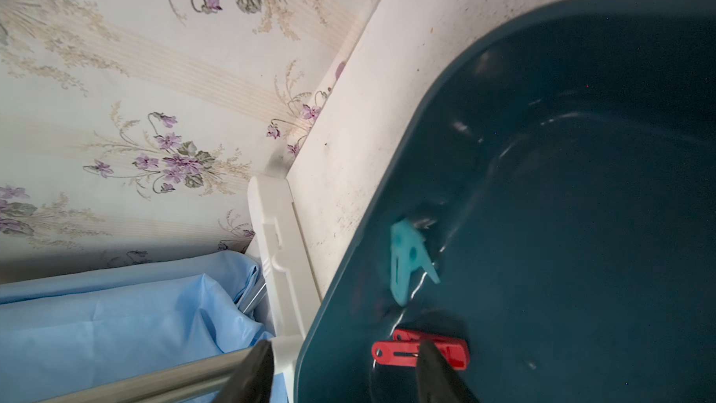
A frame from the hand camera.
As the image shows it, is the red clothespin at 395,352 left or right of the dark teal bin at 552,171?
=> left
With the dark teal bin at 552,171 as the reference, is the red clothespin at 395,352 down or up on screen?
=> down
